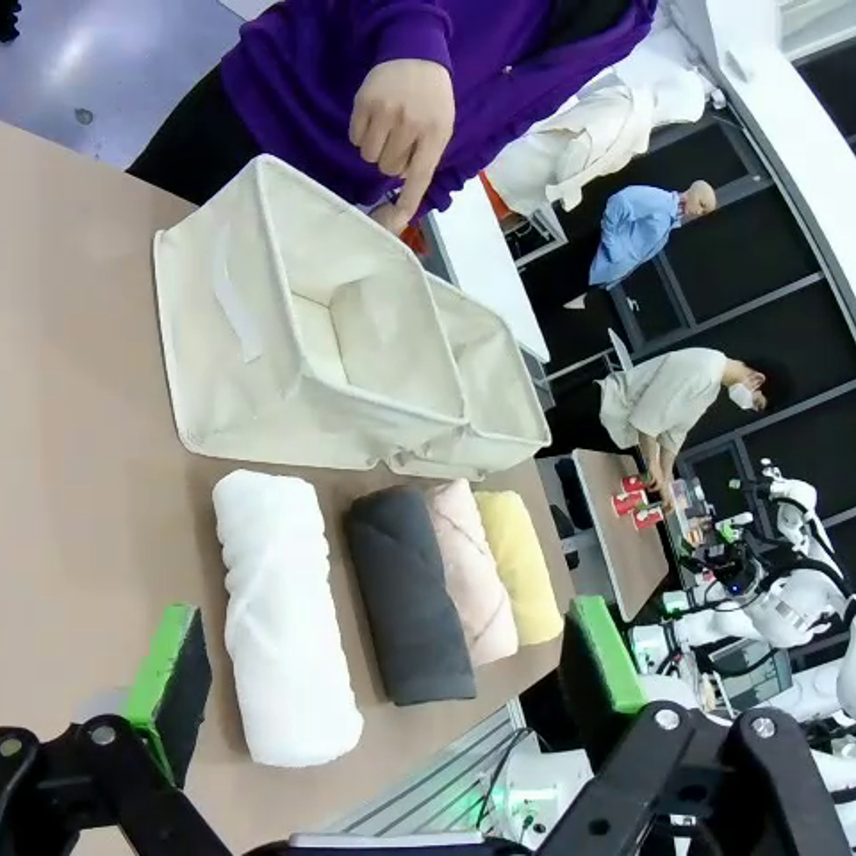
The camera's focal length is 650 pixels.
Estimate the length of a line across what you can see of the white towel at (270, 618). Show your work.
Real size ≈ 8.0 cm
Opposite edges: (226, 627), (334, 606)
Apparent size = sqrt((334 - 226)^2 + (627 - 606)^2) = 110 px
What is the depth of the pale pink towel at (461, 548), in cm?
75.1
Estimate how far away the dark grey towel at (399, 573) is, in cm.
61.7
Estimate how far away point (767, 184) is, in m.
3.956
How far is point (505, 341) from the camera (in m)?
0.971
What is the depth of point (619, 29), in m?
0.681
